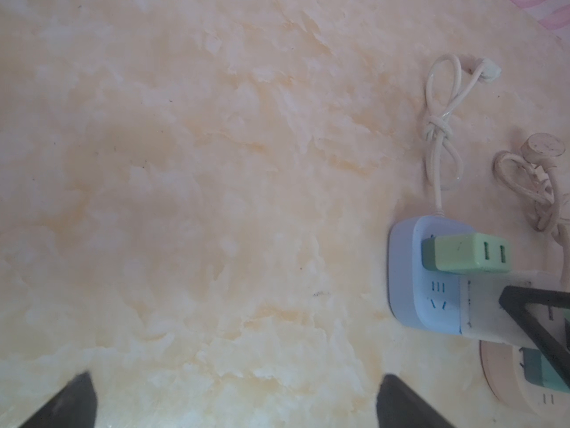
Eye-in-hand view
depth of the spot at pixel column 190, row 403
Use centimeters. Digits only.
19.6
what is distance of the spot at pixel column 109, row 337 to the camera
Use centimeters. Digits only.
17.8
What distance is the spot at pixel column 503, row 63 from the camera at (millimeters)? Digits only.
476
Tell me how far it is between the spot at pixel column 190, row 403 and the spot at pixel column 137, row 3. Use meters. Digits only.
0.292
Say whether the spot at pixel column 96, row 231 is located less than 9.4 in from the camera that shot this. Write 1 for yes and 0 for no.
1
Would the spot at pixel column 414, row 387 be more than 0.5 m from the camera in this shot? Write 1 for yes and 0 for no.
0
